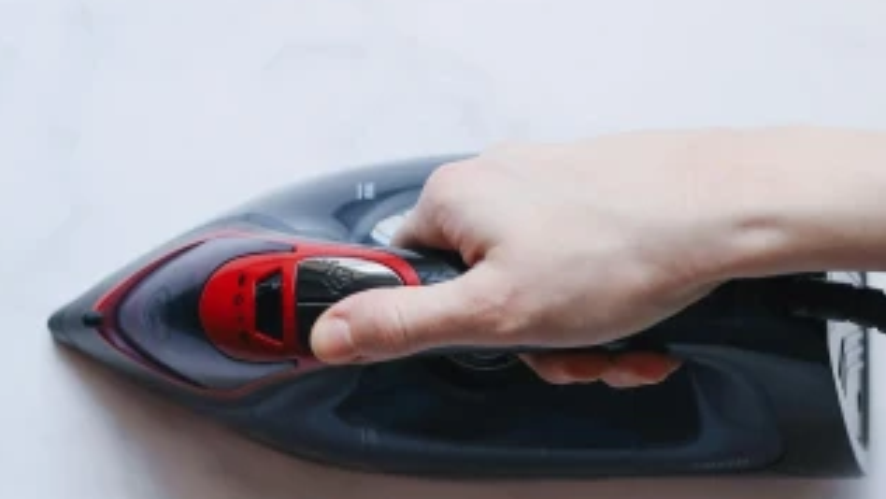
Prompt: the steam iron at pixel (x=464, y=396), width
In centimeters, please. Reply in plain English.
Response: To grasp the steam iron at pixel (x=464, y=396), the gripper must open about 10.9 cm.

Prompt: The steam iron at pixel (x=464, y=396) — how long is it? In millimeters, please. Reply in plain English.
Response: The actual length of the steam iron at pixel (x=464, y=396) is close to 285 mm.

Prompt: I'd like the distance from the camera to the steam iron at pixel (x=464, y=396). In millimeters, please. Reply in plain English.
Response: The steam iron at pixel (x=464, y=396) has a depth from the camera of 1057 mm.

